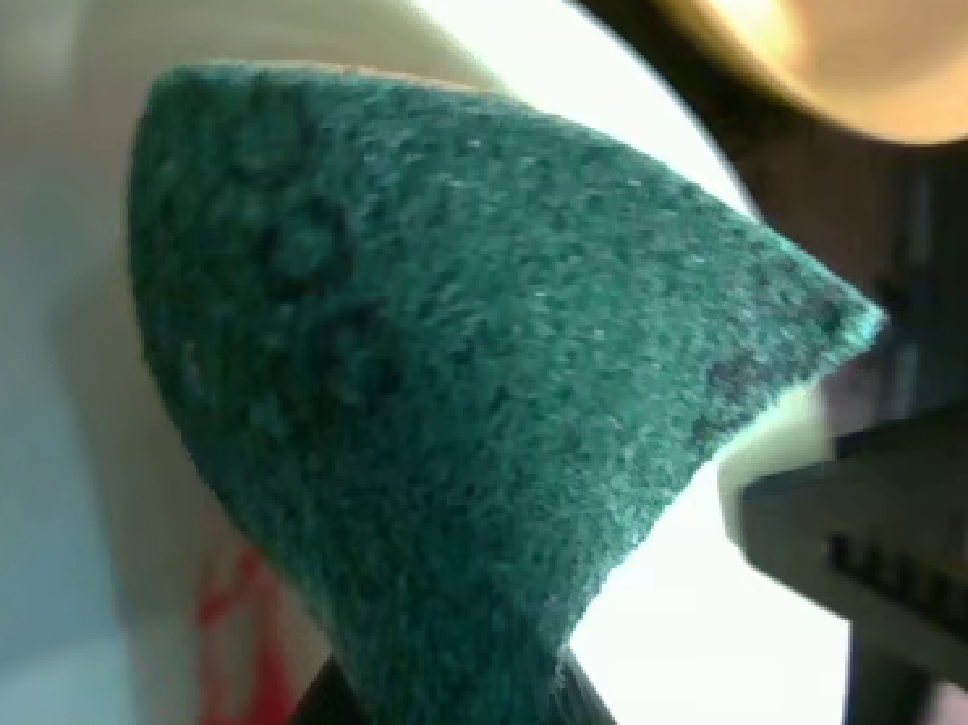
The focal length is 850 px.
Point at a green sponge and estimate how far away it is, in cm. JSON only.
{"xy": [446, 349], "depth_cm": 7.2}
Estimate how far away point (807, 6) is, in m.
0.172
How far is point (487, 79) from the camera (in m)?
0.117
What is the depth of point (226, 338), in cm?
7.7
